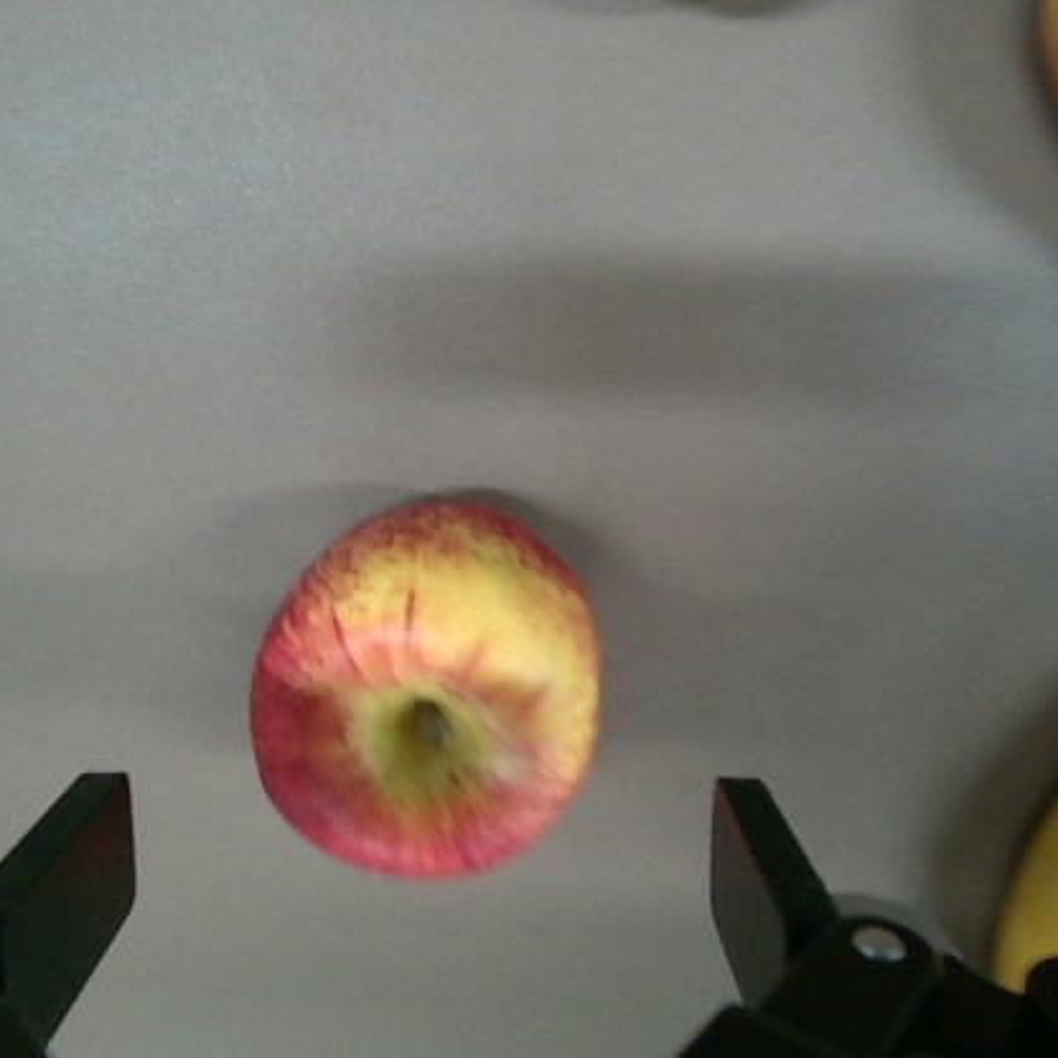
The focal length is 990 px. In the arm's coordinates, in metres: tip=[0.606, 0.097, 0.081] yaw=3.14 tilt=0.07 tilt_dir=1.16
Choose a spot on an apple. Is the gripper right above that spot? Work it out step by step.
Apple: pixel (425, 685)
Going straight down, the gripper lands at: (434, 760)
Error right in the image ≈ 0.000 m
Error up in the image ≈ 0.017 m
Image right, in the arm's axes = (cos(yaw), sin(yaw)) = (cos(3.14), sin(3.14)) = (-1.000, 0.002)
Image up, in the arm's axes = (-sin(yaw), cos(yaw)) = (-0.002, -1.000)
Move = error right · image right + error up · image up = 0.000 · (-1.000, 0.002) + 0.017 · (-0.002, -1.000) = (0.000, -0.017) m
Goal = tip + move = (0.606, 0.097) + (0.000, -0.017) = (0.606, 0.080) m
Length of the move = √(0.000² + (-0.017)²) = 0.017 m
Lined up (within 0.02 m)? 0.017 < 0.02, so yes
